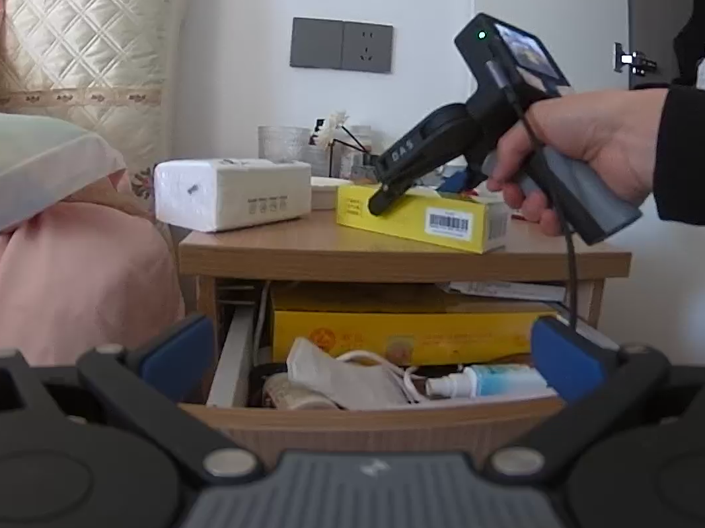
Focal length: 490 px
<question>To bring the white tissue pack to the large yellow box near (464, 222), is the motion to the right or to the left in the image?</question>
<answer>Right</answer>
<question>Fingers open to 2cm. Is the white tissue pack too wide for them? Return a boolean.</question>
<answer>True</answer>
